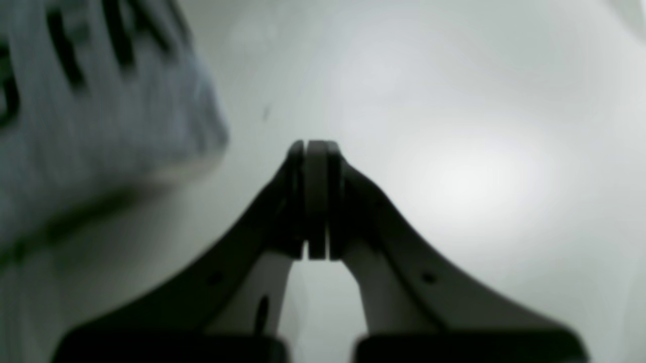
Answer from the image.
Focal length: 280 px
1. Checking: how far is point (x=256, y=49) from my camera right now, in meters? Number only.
0.168
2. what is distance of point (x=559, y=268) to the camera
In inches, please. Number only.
9.3
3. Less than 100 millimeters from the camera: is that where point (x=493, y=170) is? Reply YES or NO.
NO.
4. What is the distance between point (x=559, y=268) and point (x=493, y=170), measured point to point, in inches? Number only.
4.3
